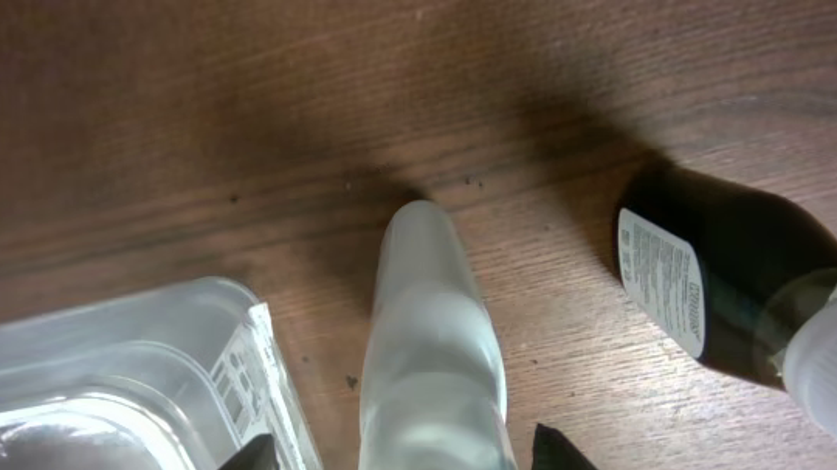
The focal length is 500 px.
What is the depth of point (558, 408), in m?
0.218
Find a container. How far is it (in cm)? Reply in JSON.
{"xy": [56, 450], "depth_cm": 23.7}
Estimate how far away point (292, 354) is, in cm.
21.3
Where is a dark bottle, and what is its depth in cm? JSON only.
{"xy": [741, 276], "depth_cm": 11.9}
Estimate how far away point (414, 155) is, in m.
0.182
